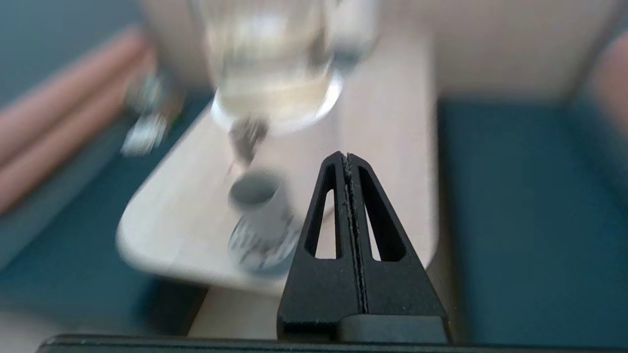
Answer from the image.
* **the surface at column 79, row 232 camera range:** 41.4 inches
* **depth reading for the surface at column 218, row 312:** 48.0 inches
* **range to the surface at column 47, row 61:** 41.6 inches
